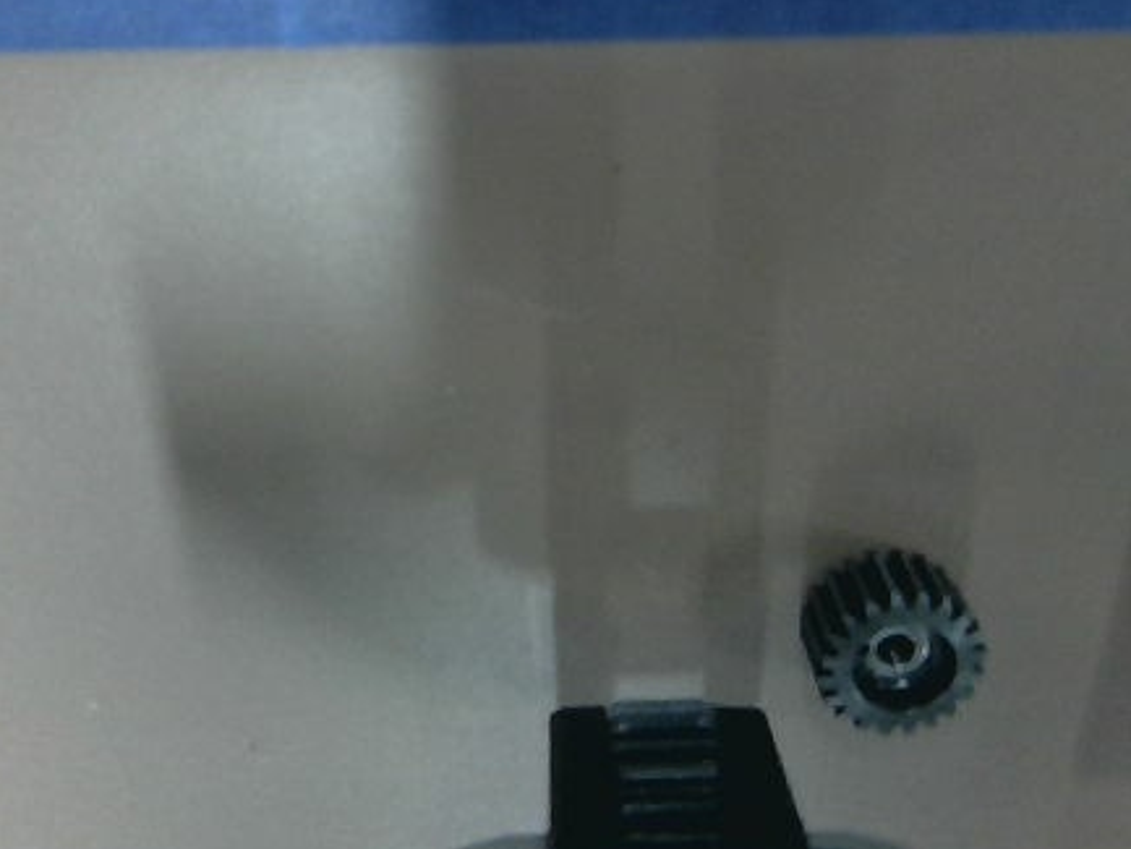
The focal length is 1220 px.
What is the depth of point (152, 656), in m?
0.17
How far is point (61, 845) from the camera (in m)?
0.18
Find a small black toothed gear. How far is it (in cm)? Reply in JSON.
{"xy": [897, 646], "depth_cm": 16.2}
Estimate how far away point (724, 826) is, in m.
0.13
